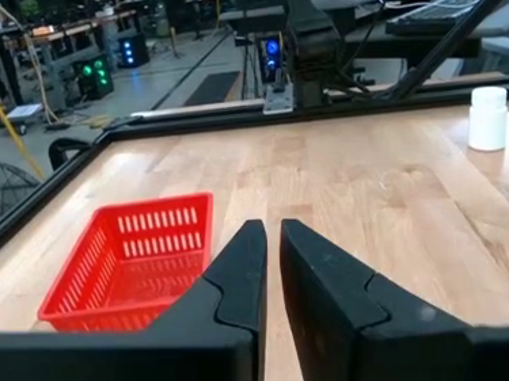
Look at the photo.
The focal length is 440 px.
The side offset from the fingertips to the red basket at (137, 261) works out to 9.5 cm to the left.
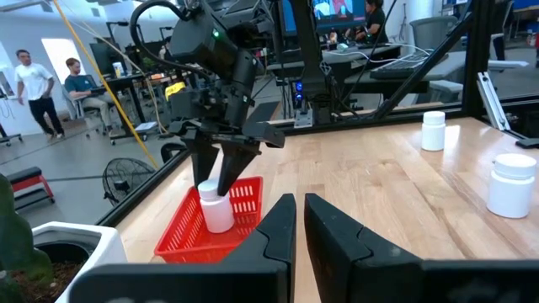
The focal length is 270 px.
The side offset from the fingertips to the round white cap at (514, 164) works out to 26.5 cm to the right.
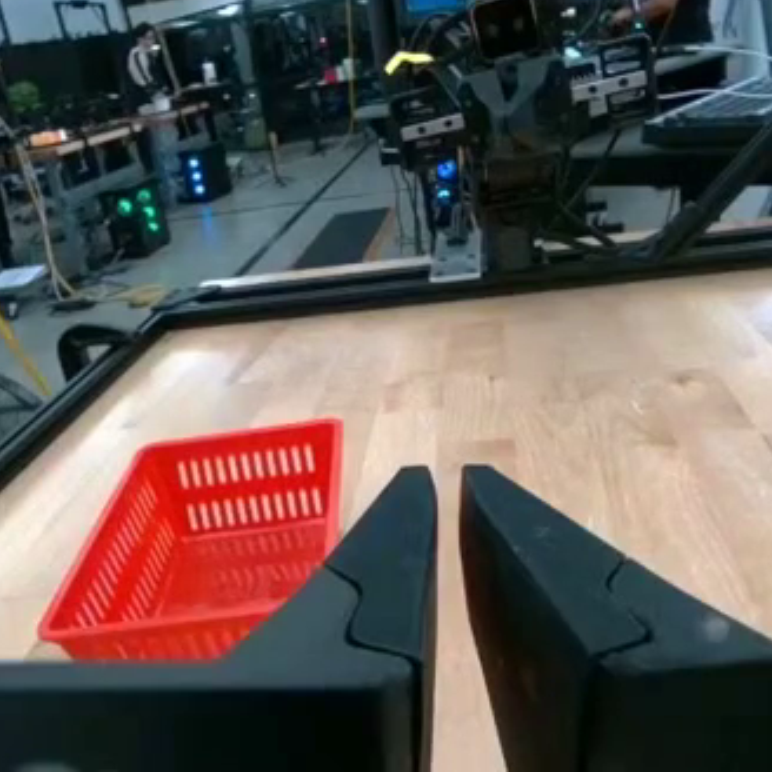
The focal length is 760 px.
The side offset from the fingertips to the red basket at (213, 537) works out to 9.5 cm to the left.
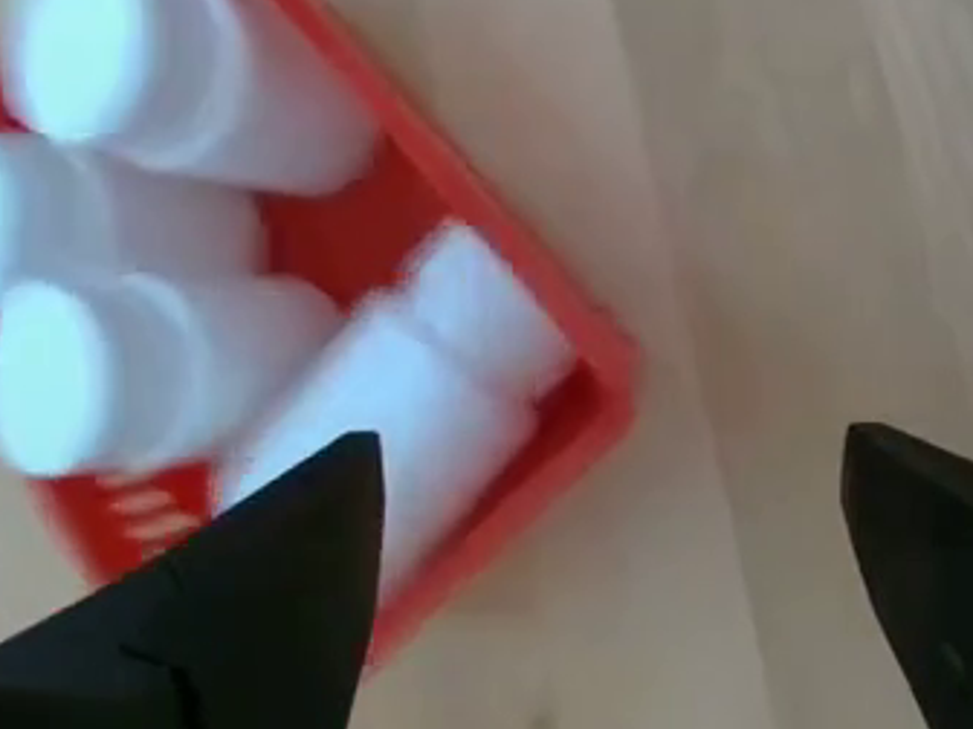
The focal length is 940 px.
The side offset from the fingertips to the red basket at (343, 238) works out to 5.3 cm to the left.
